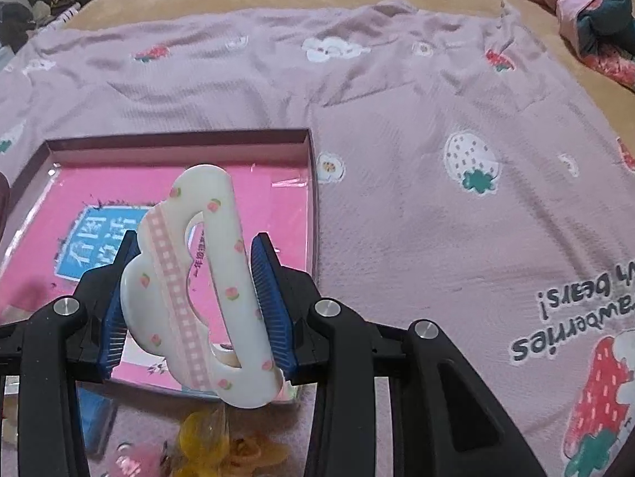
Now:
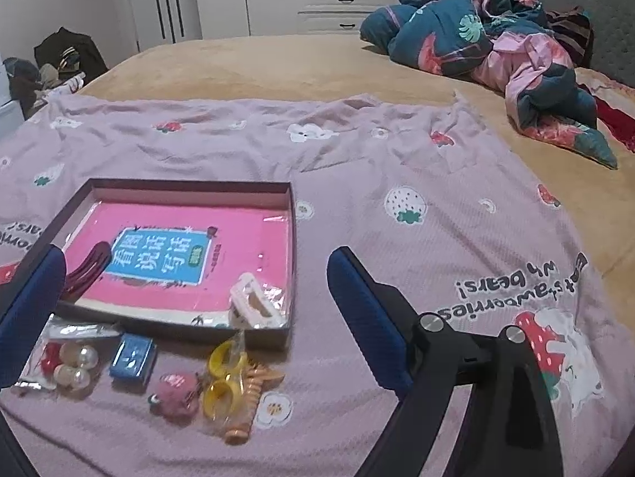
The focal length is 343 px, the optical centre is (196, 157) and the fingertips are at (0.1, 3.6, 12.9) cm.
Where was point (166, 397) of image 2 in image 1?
out of view
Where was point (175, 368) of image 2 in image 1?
[139, 431]
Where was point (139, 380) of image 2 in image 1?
[92, 449]
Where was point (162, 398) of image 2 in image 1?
out of view
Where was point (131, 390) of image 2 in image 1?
[86, 454]
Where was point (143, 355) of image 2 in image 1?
[94, 420]
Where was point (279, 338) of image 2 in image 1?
[281, 403]
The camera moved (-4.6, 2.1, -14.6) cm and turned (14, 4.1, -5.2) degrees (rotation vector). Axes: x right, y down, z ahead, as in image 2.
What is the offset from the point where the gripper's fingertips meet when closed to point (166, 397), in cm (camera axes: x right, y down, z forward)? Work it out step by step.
In image 1: out of view, so can't triangulate
Depth by eye ≈ 21.9 cm
Right of the camera ≈ -2.3 cm
Down from the camera ≈ 18.7 cm
Offset = (right, down, depth) - fingertips = (-2.3, 18.7, 21.9) - (0.1, 3.6, 12.9) = (-2.4, 15.1, 9.0) cm
Would the fingertips close on that exact spot? no
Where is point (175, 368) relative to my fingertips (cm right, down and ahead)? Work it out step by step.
In image 1: (139, 431)
Lens distortion: too large to triangulate
Depth by eye ≈ 26.6 cm
Right of the camera ≈ -1.9 cm
Down from the camera ≈ 19.0 cm
Offset = (right, down, depth) - fingertips = (-1.9, 19.0, 26.6) - (0.1, 3.6, 12.9) = (-2.0, 15.4, 13.7) cm
Would the fingertips close on that exact spot? no
